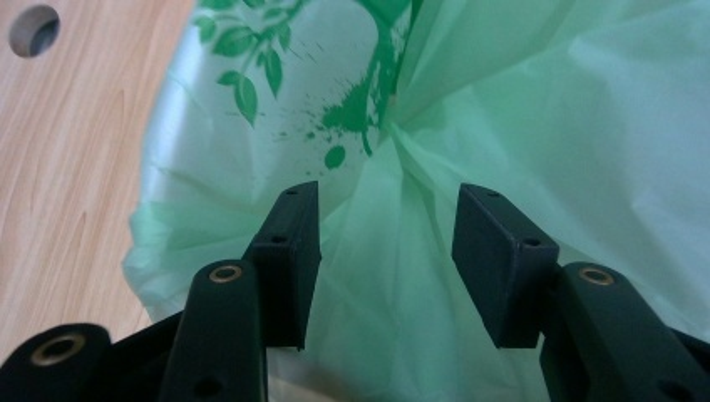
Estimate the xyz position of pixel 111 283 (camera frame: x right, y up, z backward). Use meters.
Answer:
(-0.173, -0.058, -0.256)

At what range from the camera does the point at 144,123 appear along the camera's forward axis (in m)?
0.275

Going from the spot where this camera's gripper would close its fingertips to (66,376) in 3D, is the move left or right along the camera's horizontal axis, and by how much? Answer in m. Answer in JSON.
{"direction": "left", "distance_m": 0.049}

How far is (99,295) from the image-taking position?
256mm

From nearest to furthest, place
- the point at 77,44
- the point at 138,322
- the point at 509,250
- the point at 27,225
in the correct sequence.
the point at 509,250
the point at 138,322
the point at 27,225
the point at 77,44

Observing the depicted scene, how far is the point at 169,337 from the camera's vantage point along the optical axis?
0.067 meters

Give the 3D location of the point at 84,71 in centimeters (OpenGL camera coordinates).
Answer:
(-22.0, 10.6, -29.3)

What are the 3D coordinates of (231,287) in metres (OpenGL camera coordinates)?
(-0.023, -0.016, -0.066)

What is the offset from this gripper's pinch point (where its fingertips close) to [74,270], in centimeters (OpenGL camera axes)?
(-21.4, -4.3, -14.9)

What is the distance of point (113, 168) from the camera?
273mm

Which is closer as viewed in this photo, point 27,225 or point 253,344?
point 253,344

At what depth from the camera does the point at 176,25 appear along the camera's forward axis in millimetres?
286

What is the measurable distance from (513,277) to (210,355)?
0.058 meters

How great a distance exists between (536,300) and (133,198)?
0.277 m

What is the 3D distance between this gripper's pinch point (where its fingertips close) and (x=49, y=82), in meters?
0.335

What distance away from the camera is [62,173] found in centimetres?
27.9

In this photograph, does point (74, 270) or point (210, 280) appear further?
point (74, 270)

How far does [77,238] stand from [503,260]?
0.995 feet

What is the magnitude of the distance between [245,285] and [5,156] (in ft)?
1.135

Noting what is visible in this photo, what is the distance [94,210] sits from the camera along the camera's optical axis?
26.9 centimetres

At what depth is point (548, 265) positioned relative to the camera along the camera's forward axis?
0.073 m

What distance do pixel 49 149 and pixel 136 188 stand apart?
0.088 metres

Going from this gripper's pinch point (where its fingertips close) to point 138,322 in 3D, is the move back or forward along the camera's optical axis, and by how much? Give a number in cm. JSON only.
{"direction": "forward", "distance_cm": 13.4}

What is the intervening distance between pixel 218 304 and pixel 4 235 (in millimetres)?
326

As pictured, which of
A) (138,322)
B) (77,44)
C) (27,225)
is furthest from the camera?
(77,44)

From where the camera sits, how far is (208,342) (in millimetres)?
54

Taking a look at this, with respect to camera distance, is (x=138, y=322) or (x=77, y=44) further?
(x=77, y=44)
